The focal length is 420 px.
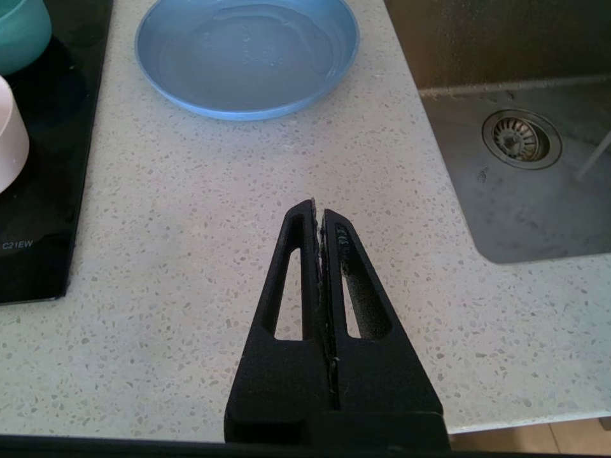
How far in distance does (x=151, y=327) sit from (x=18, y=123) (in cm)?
18.6

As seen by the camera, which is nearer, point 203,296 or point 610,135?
point 203,296

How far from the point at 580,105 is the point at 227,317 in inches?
27.30

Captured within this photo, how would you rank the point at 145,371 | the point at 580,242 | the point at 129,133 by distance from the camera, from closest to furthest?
the point at 145,371, the point at 129,133, the point at 580,242

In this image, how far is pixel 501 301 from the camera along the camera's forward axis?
0.29 meters

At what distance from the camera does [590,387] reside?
0.27 m

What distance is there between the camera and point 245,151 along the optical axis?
34.3 cm

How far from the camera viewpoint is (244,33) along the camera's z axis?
1.362 ft

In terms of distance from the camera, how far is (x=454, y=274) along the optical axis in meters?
0.30

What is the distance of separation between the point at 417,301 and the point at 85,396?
0.22m

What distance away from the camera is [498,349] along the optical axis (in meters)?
0.28

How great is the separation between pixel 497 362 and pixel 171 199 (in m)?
0.25

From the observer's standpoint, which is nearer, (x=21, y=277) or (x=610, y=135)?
(x=21, y=277)

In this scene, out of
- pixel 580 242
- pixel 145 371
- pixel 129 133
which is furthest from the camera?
pixel 580 242

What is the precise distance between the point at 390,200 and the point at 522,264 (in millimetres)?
102

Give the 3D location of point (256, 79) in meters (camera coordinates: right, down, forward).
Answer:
(-0.045, -0.138, 0.382)

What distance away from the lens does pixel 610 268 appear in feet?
1.03

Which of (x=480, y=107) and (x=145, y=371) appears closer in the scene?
(x=145, y=371)

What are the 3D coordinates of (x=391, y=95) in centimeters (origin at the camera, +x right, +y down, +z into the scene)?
(7.7, -12.2, 38.6)

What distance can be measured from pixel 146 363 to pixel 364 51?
344 mm

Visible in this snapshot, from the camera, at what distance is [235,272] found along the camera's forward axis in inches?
11.45

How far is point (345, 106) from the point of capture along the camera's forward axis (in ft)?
1.23

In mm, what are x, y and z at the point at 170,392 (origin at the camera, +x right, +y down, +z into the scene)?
(-84, 102, 251)
